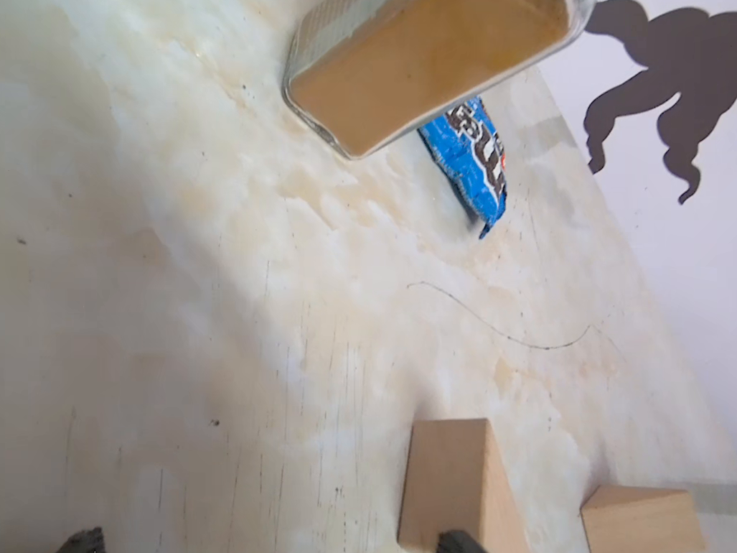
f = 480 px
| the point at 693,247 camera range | 55 cm |
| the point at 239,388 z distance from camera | 13 cm |
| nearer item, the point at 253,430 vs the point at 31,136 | the point at 31,136 |
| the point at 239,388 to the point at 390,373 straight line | 7 cm |
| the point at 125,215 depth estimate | 11 cm |
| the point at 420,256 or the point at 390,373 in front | the point at 390,373 |
